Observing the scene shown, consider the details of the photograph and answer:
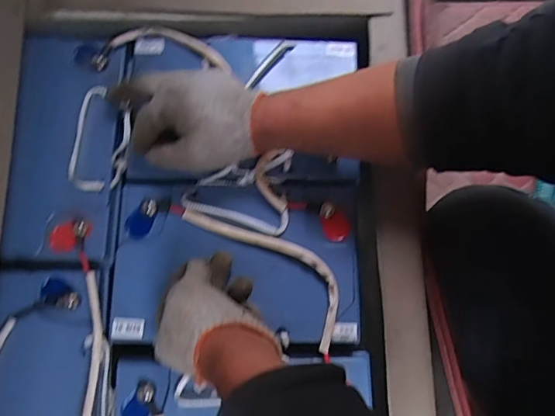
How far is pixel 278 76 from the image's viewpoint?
51.2 centimetres

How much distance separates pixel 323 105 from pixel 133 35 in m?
0.264

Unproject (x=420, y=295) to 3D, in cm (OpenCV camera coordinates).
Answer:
(13.4, 8.2, 43.6)

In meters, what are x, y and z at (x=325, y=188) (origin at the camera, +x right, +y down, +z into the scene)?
(0.052, -0.021, 0.494)

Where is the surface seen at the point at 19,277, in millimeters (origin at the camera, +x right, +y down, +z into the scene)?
(-260, 70, 468)

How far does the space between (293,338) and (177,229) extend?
0.529 feet

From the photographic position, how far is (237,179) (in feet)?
1.614

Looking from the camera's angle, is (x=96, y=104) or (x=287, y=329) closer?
(x=287, y=329)

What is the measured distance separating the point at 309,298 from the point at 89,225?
23.9cm

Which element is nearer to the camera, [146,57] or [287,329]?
[287,329]

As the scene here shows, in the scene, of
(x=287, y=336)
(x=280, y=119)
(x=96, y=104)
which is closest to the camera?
(x=280, y=119)

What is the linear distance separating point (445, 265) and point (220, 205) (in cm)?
24.3

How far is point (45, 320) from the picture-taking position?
468mm

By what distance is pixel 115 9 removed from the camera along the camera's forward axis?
525 millimetres

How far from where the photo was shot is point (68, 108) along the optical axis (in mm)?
511

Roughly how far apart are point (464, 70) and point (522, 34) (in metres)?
0.042

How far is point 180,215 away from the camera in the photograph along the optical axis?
0.482 m

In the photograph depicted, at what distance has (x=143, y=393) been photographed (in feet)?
1.473

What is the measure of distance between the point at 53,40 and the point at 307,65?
0.291 meters

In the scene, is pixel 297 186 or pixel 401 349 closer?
pixel 401 349

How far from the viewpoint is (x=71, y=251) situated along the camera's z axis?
480mm

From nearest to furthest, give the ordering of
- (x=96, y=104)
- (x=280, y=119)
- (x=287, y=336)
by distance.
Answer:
(x=280, y=119), (x=287, y=336), (x=96, y=104)

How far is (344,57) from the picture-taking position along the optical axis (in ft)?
1.701
